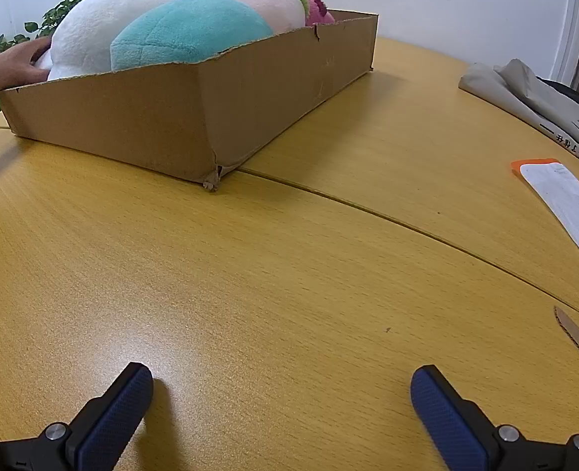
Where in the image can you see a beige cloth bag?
[533,100]

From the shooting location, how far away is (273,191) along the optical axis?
0.605 ft

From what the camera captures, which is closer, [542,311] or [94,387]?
[94,387]

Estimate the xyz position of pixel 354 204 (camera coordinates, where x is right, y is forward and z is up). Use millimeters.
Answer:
(38, 178, 19)

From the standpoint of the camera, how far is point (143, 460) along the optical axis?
0.265 feet

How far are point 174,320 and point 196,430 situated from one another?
0.049 m

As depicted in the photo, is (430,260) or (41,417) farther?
(430,260)

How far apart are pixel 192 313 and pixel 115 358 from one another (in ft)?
0.135

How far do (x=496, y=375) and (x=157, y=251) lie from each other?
0.584ft

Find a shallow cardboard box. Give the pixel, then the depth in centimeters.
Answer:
(188, 115), 15.2 centimeters

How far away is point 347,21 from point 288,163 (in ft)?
0.596

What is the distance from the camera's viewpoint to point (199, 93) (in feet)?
0.458

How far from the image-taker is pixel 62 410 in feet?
0.289

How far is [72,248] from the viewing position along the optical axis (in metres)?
0.151

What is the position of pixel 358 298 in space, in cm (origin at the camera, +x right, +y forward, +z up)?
(3.1, 13.3, -2.8)

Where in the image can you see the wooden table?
(278, 280)

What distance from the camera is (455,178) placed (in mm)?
206

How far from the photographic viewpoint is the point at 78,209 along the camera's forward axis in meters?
0.176

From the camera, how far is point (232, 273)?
0.464 feet

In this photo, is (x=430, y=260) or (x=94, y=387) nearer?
(x=94, y=387)
